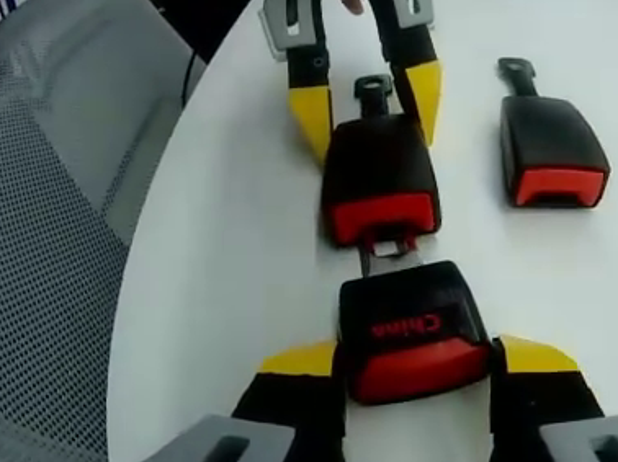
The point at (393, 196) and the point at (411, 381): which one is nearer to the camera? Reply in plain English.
I'd say the point at (411, 381).
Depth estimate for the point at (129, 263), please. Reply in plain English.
Its depth is about 7.8 in.
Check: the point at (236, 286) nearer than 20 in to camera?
Yes.
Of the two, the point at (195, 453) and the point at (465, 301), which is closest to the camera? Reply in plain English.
Closer: the point at (195, 453)
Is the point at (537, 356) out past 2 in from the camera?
Yes.
